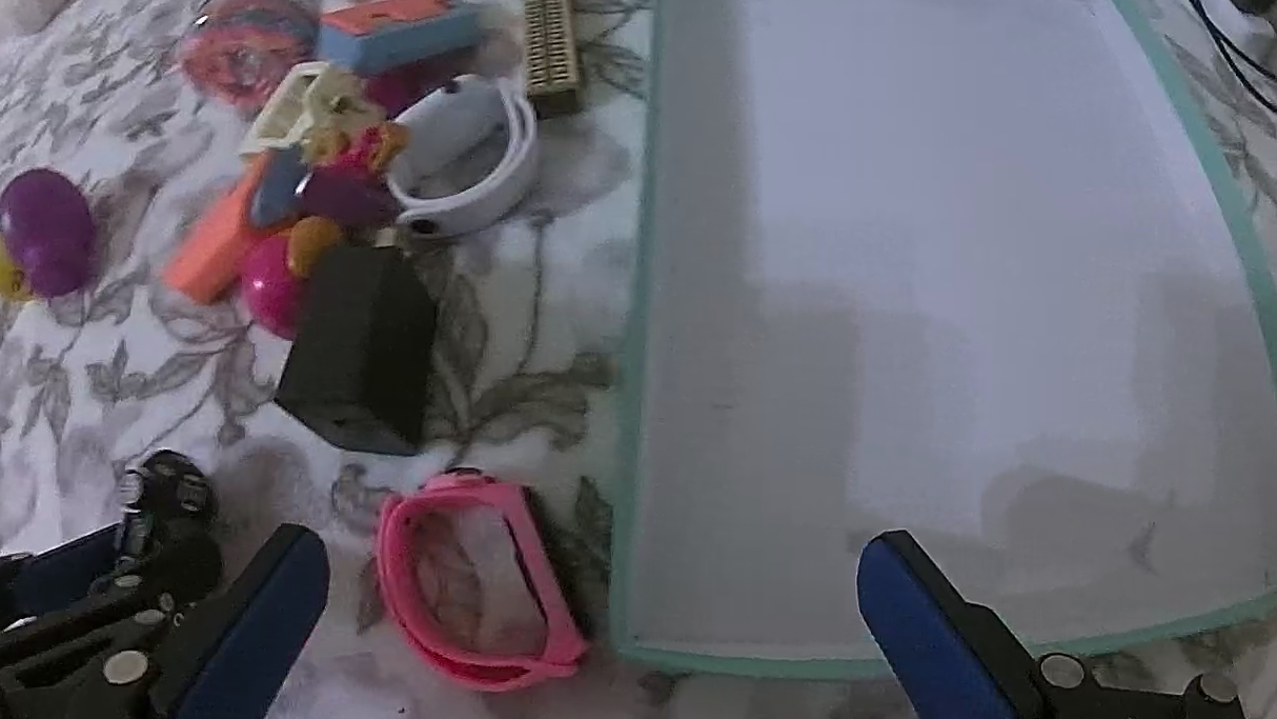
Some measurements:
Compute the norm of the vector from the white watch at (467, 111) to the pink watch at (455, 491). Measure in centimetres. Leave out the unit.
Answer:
13.5
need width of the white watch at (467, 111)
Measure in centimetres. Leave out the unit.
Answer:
5.6
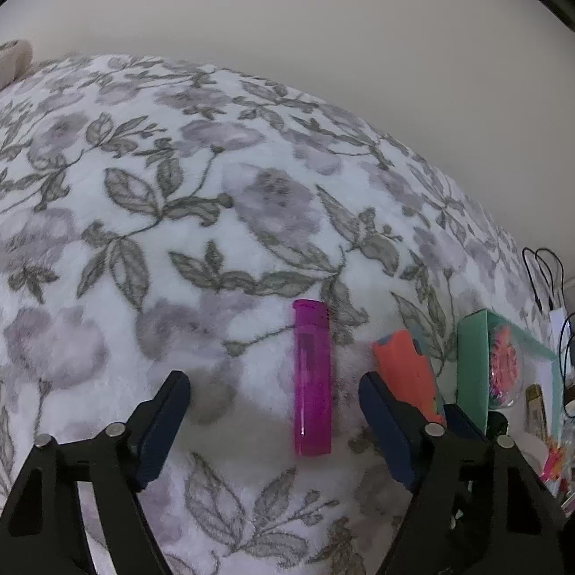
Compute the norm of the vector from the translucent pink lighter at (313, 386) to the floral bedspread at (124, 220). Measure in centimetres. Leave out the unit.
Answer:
14.2
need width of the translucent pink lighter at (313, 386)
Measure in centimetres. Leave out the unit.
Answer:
1.8
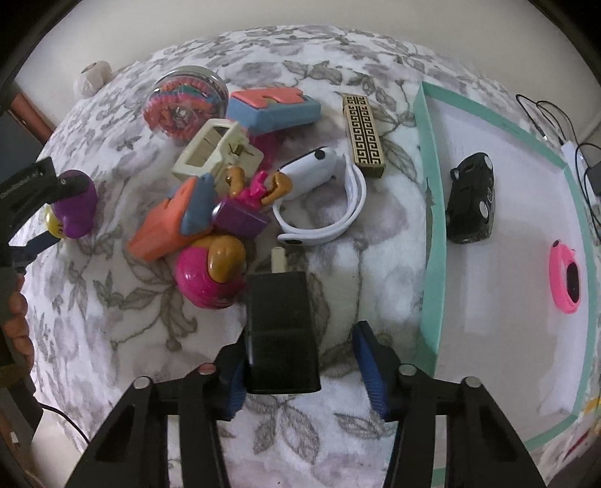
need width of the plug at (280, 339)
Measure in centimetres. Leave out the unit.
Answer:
2.8
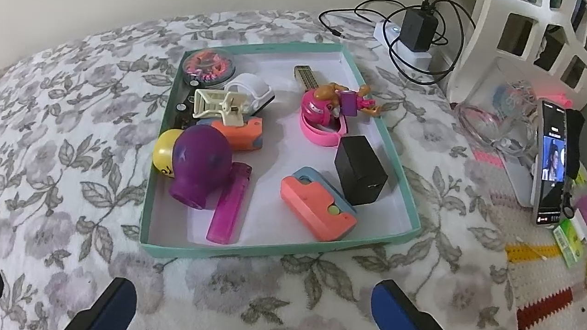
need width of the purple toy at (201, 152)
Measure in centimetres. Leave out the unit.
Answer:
5.0
